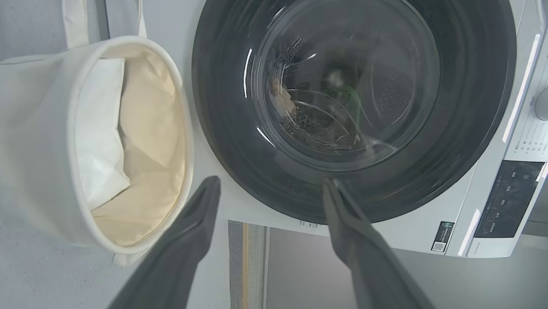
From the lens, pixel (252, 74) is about 427 mm away.
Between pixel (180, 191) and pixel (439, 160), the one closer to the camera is pixel (439, 160).
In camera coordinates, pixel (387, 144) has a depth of 415 mm.
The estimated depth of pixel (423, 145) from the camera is 387 mm.
